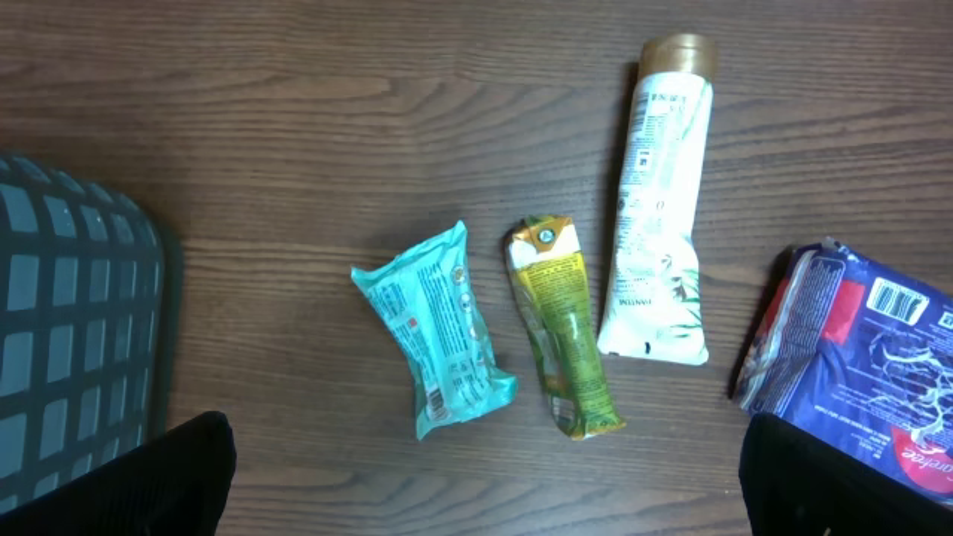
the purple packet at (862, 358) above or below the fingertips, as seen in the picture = above
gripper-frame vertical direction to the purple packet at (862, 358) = down
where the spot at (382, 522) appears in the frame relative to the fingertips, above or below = below
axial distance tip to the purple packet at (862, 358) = 16.0 centimeters
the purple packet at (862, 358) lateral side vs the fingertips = right
